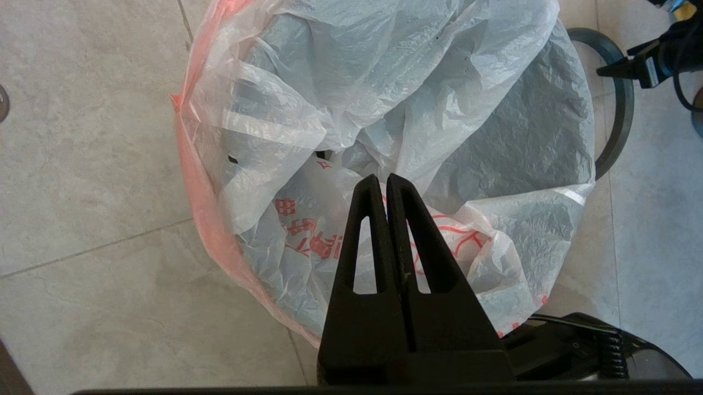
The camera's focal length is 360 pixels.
<question>Tell me how far into the scene the limp new bag @ x=417, y=71 sits, measured from the camera. (in cm) Digits only.</question>
<answer>21.1</answer>
<question>Tell me how far into the scene pixel x=242, y=212 sits, measured from the camera. (in cm) Digits only.</question>
<answer>16.1</answer>
<question>Tell me how far into the scene pixel x=139, y=100 sits, measured from the camera. (in cm) Digits only.</question>
<answer>40.6</answer>
<question>Tell me how far into the scene pixel x=479, y=285 sits, measured from the camera. (in cm) Digits only.</question>
<answer>24.5</answer>
<question>Tell me how far into the scene pixel x=129, y=61 sits, measured from the camera. (in cm) Digits only.</question>
<answer>39.6</answer>
<question>Tell me how far into the scene pixel x=86, y=260 sits, measured from the camera. (in cm) Digits only.</question>
<answer>41.5</answer>
<question>What is the distance between the camera and pixel x=336, y=96 in cm? Digits only.</question>
<answer>20.3</answer>
